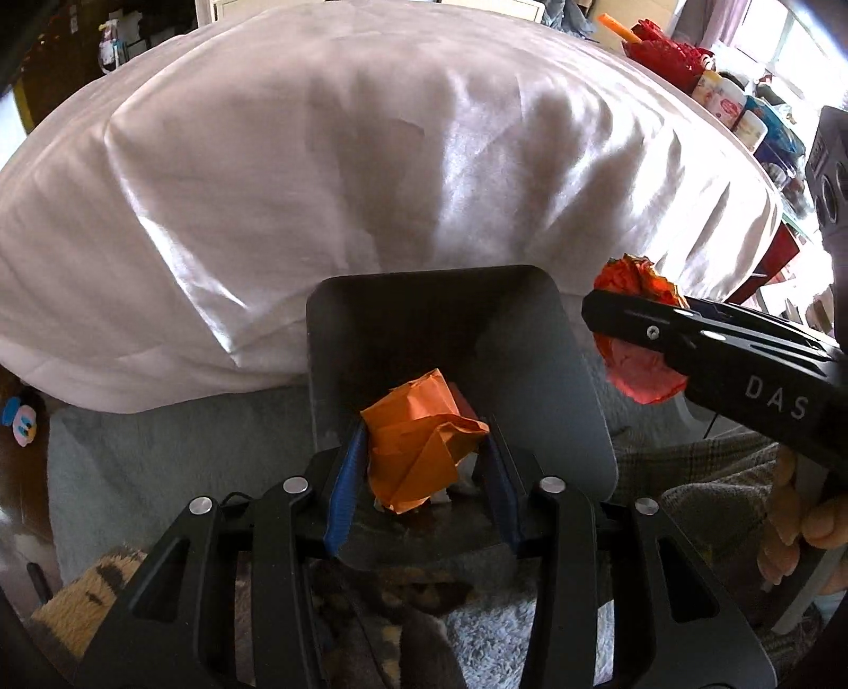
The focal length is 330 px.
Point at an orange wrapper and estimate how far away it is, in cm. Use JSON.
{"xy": [419, 431], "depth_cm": 10.3}
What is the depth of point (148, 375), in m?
0.223
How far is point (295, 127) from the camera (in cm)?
10.8
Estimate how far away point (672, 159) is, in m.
0.138
